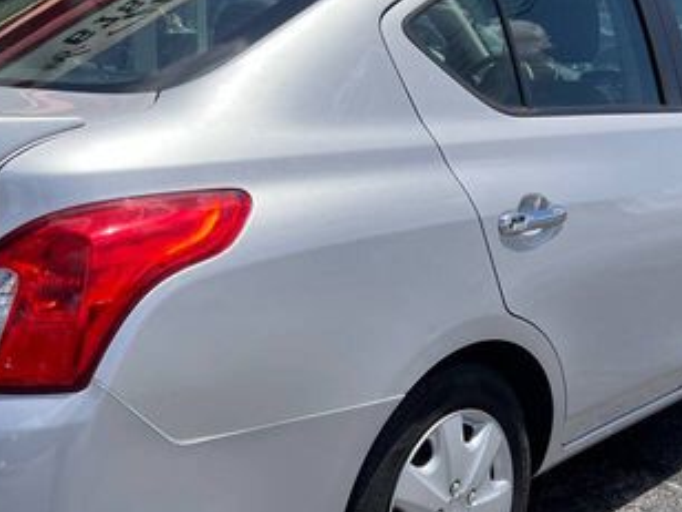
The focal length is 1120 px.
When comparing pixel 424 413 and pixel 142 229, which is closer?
pixel 142 229

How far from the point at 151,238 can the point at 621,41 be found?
1750mm

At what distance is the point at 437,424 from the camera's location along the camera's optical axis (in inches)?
91.9

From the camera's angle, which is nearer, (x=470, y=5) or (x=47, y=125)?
(x=47, y=125)

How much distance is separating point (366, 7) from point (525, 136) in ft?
1.65

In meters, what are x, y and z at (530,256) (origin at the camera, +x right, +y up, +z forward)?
(0.41, 0.00, 2.49)

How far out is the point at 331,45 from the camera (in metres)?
2.22

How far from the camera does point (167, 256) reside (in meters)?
1.82

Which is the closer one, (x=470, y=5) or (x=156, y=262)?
(x=156, y=262)

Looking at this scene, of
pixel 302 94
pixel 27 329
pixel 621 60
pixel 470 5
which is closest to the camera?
pixel 27 329

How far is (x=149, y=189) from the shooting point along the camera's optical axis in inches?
72.5

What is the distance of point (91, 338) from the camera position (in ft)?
5.71

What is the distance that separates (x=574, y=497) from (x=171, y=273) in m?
2.03

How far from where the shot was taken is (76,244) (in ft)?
5.74

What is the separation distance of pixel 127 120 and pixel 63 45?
0.60 meters

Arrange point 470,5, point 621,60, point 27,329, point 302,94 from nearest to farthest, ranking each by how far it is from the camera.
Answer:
point 27,329
point 302,94
point 470,5
point 621,60

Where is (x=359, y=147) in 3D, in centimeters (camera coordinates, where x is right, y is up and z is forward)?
(4, 21, 219)

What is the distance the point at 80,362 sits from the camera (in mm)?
1736

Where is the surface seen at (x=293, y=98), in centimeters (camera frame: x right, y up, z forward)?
(-9, 30, 213)

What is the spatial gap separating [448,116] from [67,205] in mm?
940

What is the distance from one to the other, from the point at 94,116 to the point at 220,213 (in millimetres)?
281

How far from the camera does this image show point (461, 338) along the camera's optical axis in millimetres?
2307

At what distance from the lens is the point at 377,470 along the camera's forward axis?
2.21m
